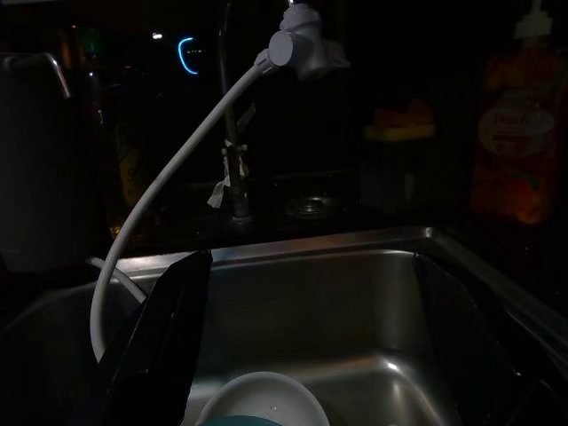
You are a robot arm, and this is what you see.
When you look at this photo, can you tell me which of the two, the spot at (413, 412) or the spot at (254, 74), is positioned farther away from the camera that took it? the spot at (413, 412)
Which is at less depth: the spot at (384, 253) or the spot at (468, 307)? the spot at (468, 307)
is the spot at (462, 309) more distant from the lens than the spot at (524, 152)
Yes or no? no
Can you estimate how far the spot at (254, 74) is from the spot at (468, 307), in inches? Write numbers in words. twelve inches
